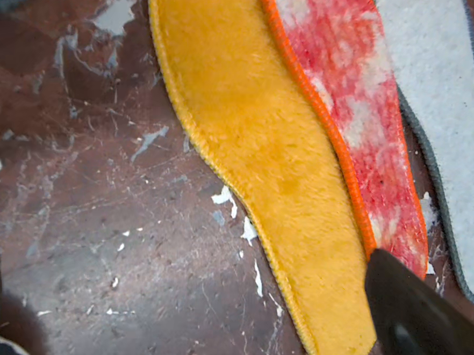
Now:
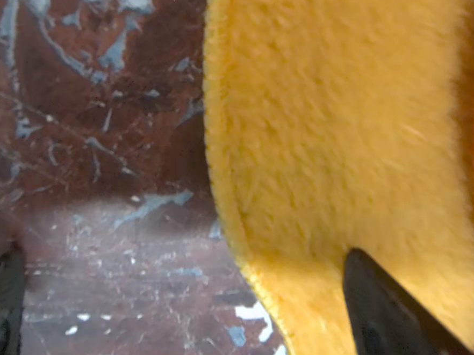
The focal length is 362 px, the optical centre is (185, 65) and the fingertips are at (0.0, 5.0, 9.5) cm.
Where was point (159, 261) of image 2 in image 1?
[161, 177]
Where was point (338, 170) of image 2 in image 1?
[232, 85]
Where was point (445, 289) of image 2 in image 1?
[306, 135]
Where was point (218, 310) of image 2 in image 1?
[202, 202]
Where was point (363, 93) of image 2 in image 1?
[229, 44]
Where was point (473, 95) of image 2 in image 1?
[272, 32]
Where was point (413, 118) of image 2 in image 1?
[254, 50]
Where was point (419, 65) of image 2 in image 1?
[246, 26]
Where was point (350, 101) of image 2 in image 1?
[225, 49]
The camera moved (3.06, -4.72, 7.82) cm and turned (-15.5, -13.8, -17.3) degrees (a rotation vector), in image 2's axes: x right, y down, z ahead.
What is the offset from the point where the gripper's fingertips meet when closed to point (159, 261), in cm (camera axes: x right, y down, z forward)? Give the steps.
Match in image 1: (161, 177)
Lens distortion: small
With the camera's turn undone = (161, 177) rotated by (15.5, 13.8, 17.3) degrees = (230, 78)
Shift in y = 78 - 261 = -183 px
Pixels from centre = 78 - 65 = 13 px
Depth = (focal length * move down - pixels from centre * move ahead) / shift = (362 * (-4.72) - 13 * 7.82) / (-183) = (-1708.64 - 101.66) / (-183) = -1810.3 / (-183) = 9.9 cm
Right of the camera: about -0.7 cm
Down from the camera: about 5.0 cm
From the fingertips = (right, down, depth) - fingertips = (-0.7, 5.0, 9.9) - (0.0, 5.0, 9.5) = (-0.7, 0.0, 0.4) cm
Between the fingers? yes
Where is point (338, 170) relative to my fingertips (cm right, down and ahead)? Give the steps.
Match in image 1: (232, 85)
Lens distortion: small
With the camera's turn undone = (232, 85) rotated by (15.5, 13.8, 17.3) degrees = (333, 13)
Shift in y = 13 - 170 = -157 px
Pixels from centre = 13 - 65 = -52 px
Depth = (focal length * move down - pixels from centre * move ahead) / shift = (362 * (-4.72) - (-52) * 7.82) / (-157) = (-1708.64 - (-406.64)) / (-157) = -1302 / (-157) = 8.3 cm
Right of the camera = (x - centre x) * depth / focal length = (338 - 185) * 8.3 / 362 = 3.5 cm
Down from the camera = (y - centre y) * depth / focal length = (170 - 65) * 8.3 / 362 = 2.4 cm
From the fingertips = (right, down, depth) - fingertips = (3.5, 2.4, 8.3) - (0.0, 5.0, 9.5) = (3.5, -2.6, -1.2) cm
Between the fingers? no
